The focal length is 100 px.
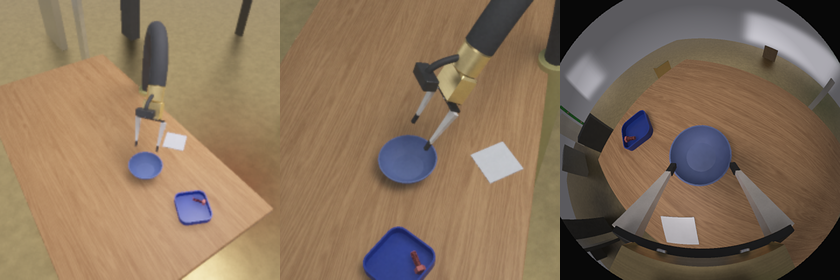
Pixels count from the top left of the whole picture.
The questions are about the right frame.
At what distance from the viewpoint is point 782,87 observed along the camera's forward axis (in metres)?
1.183

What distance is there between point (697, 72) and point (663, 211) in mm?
495

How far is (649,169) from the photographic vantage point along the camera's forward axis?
228 millimetres

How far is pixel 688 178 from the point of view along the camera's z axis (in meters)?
0.190

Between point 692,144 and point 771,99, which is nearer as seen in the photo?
point 692,144

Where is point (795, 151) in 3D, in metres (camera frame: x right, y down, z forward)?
(0.276, 0.034, 0.191)

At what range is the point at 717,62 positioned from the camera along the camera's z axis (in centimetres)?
158.1

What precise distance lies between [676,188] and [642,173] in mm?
106

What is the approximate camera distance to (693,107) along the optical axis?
0.281 m

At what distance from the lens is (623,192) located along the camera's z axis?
208 millimetres

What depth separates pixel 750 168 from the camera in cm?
20.0

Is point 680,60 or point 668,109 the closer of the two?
point 668,109

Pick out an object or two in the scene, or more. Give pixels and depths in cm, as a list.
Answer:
- tray (637, 130): 27.7 cm
- bolt (628, 138): 25.3 cm
- bowl (700, 155): 22.2 cm
- tile (680, 230): 16.0 cm

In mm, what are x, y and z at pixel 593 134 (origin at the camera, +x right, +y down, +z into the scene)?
(-1341, -72, 722)

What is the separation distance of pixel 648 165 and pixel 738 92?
1.149 ft

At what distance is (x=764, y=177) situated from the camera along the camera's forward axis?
186mm

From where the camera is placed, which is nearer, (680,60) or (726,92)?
(726,92)

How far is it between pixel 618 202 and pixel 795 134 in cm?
173.1
